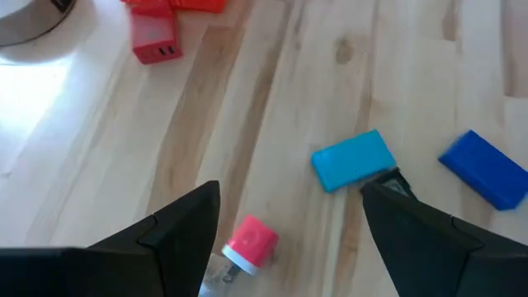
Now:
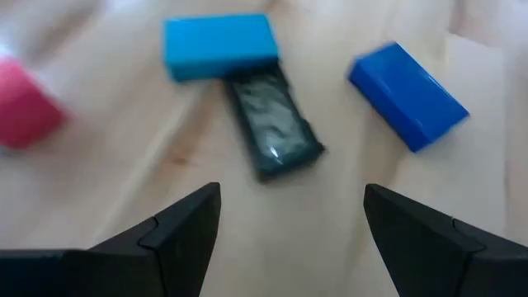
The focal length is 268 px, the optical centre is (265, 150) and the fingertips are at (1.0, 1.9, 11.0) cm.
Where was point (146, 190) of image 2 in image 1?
[339, 275]
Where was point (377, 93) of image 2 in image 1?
[462, 171]
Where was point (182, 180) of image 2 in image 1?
[357, 263]
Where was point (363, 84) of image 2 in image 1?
[451, 165]
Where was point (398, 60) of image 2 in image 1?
[475, 146]
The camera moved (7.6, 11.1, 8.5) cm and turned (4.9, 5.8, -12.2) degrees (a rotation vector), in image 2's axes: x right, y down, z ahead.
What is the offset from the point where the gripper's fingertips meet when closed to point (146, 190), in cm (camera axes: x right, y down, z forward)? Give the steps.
In image 1: (339, 275)
Lens distortion: small
With the camera's turn undone = (339, 275) rotated by (-4.9, -5.8, 12.2) degrees = (282, 312)
Parallax in x = 282 - 146 = 136 px
Pixels from centre = 282 - 265 = 17 px
Depth = (focal length * move right - pixels from centre * move ahead) / parallax = (268 * 7.6 - 17 * 8.5) / 136 = (2036.8 - 144.5) / 136 = 1892.3 / 136 = 13.9 cm
Right of the camera = (x - centre x) * depth / focal length = (146 - 265) * 13.9 / 268 = -6.2 cm
Down from the camera = (y - centre y) * depth / focal length = (190 - 150) * 13.9 / 268 = 2.1 cm
From the fingertips = (right, down, depth) - fingertips = (-6.2, 2.1, 13.9) - (1.0, 1.9, 11.0) = (-7.2, 0.2, 2.9) cm
Between the fingers? no
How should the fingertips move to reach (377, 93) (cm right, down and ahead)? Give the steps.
In image 1: (462, 171)
Lens distortion: small
With the camera's turn undone = (462, 171) rotated by (-4.9, -5.8, 12.2) degrees = (415, 229)
Parallax in y = 229 - 93 = 136 px
Pixels from centre = 229 - 150 = 79 px
Depth = (focal length * move down - pixels from centre * move ahead) / parallax = (268 * 11.1 - 79 * 8.5) / 136 = (2974.8 - 671.5) / 136 = 2303.3 / 136 = 16.9 cm
Right of the camera = (x - centre x) * depth / focal length = (377 - 265) * 16.9 / 268 = 7.1 cm
Down from the camera = (y - centre y) * depth / focal length = (93 - 150) * 16.9 / 268 = -3.6 cm
From the fingertips = (right, down, depth) - fingertips = (7.1, -3.6, 16.9) - (1.0, 1.9, 11.0) = (6.1, -5.5, 5.9) cm
Between the fingers? no
